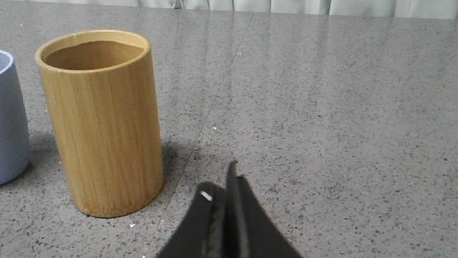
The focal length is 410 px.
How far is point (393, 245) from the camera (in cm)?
30.0
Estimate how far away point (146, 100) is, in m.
0.302
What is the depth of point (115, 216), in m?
0.329
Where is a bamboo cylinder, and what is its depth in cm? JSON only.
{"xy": [96, 72], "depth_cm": 26.9}
